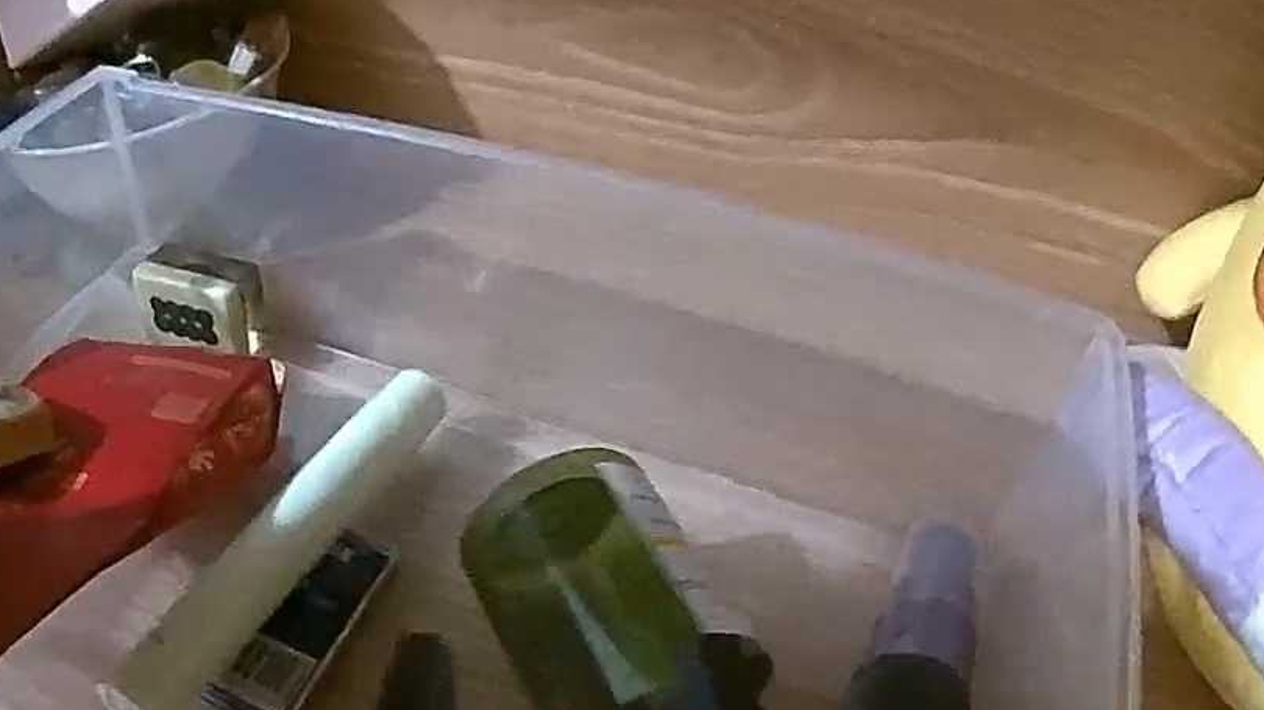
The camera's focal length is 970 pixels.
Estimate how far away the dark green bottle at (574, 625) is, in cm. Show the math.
True size ≈ 3.6 cm
Opposite edges: (513, 667), (686, 550)
Size in pixels = √((686 - 513)² + (667 - 550)²) = 209 px
Depth = focal length × true size / size in pixels = 970 × 3.6 / 209 = 16.7 cm
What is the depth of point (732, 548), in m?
0.223
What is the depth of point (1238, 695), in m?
0.160
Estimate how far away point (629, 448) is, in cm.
24.3
